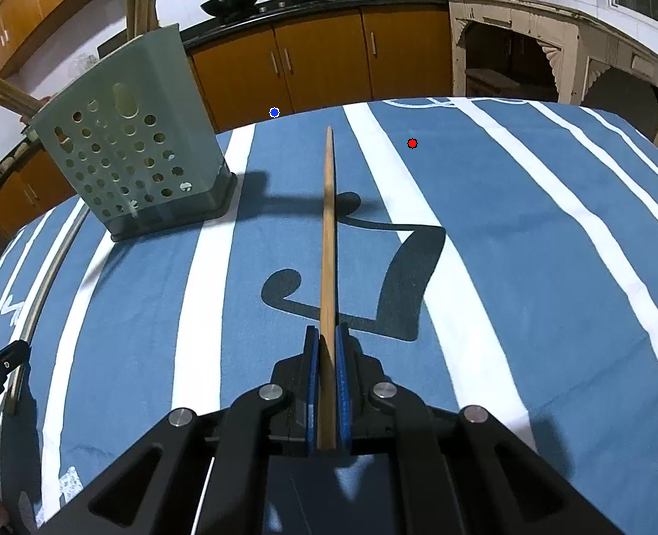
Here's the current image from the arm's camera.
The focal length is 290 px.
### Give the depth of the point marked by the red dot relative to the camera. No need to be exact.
234 millimetres

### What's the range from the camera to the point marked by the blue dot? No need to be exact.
1225 millimetres

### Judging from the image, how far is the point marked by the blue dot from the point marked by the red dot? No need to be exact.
1214 millimetres

